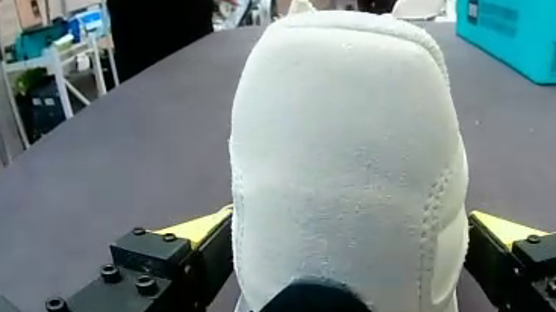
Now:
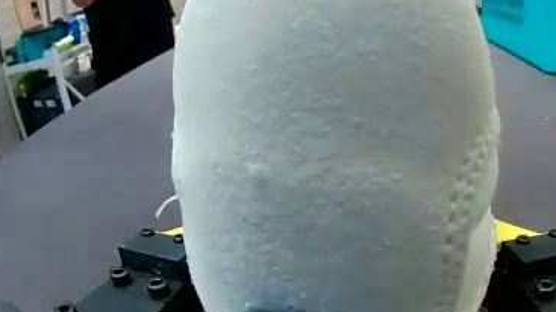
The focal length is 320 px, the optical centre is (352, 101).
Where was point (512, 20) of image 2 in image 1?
[506, 31]
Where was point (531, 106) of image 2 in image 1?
[520, 116]
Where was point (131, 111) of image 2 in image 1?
[141, 116]
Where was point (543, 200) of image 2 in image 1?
[525, 204]
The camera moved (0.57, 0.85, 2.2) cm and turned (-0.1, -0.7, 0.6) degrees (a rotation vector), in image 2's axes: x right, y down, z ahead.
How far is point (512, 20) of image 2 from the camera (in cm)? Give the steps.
Match in image 1: (506, 31)
Lens distortion: too large to triangulate
Estimated depth ≈ 43.8 cm
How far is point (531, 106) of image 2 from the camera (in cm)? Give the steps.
Match in image 1: (520, 116)
Lens distortion: too large to triangulate
Estimated depth ≈ 27.1 cm
